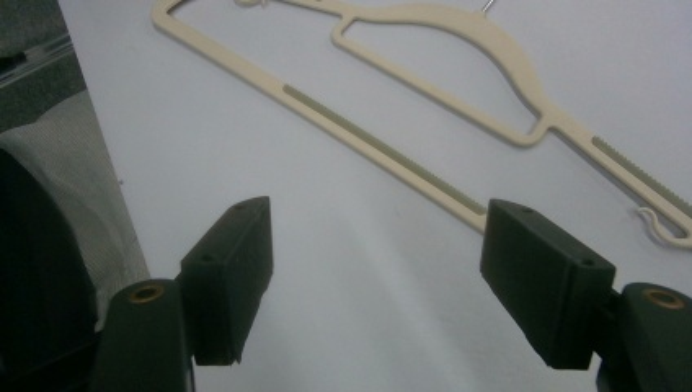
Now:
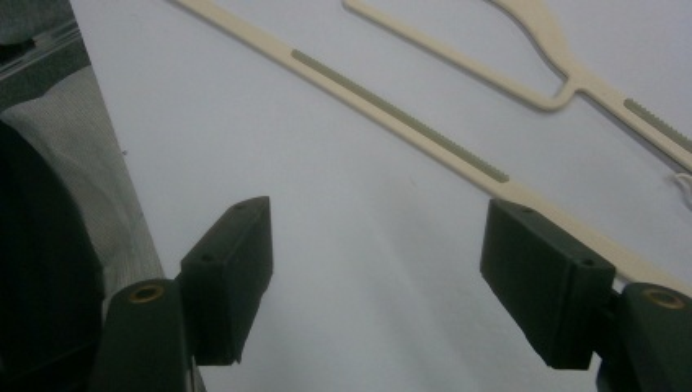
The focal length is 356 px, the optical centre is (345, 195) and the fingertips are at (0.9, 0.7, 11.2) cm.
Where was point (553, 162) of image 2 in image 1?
[528, 195]
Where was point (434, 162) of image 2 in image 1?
[415, 191]
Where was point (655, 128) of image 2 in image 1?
[619, 164]
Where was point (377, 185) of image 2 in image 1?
[362, 210]
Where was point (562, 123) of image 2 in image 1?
[536, 158]
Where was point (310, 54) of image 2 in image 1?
[301, 89]
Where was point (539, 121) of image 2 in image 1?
[515, 156]
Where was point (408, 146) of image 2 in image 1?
[391, 175]
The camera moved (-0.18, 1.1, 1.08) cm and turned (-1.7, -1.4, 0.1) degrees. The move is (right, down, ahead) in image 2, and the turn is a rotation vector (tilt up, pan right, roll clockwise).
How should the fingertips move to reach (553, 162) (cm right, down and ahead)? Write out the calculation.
Match in image 1: (528, 195)
Lens distortion: small
Without the rotation = (528, 195) rotated by (1.7, 1.4, -0.1) degrees = (539, 184)
Disparity in y = 184 - 162 = 22 px
Pixels from centre = 184 - 195 = -11 px
Depth = (focal length × move down - pixels from centre × move ahead) / disparity = (356 × 1.1 - (-11) × 1.08) / 22 = (391.6 - (-11.88)) / 22 = 403.48 / 22 = 18.3 cm
Right of the camera = (x - centre x) × depth / focal length = (553 - 345) × 18.3 / 356 = 10.7 cm
Down from the camera = (y - centre y) × depth / focal length = (162 - 195) × 18.3 / 356 = -1.7 cm
From the fingertips = (right, down, depth) - fingertips = (10.7, -1.7, 18.3) - (0.9, 0.7, 11.2) = (9.8, -2.4, 7.1) cm
Would closing now pinch that exact spot? no
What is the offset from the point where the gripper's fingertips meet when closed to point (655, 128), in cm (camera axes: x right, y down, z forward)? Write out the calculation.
Match in image 1: (619, 164)
Lens distortion: small
Without the rotation = (619, 164) rotated by (1.7, 1.4, -0.1) degrees = (634, 152)
Disparity in y = 152 - 128 = 24 px
Pixels from centre = 152 - 195 = -43 px
Depth = (focal length × move down - pixels from centre × move ahead) / disparity = (356 × 1.1 - (-43) × 1.08) / 24 = (391.6 - (-46.44)) / 24 = 438.04 / 24 = 18.3 cm
Right of the camera ≈ 16.1 cm
Down from the camera ≈ -3.5 cm
From the fingertips = (right, down, depth) - fingertips = (16.1, -3.5, 18.3) - (0.9, 0.7, 11.2) = (15.2, -4.2, 7.1) cm
Would closing now pinch that exact spot? no
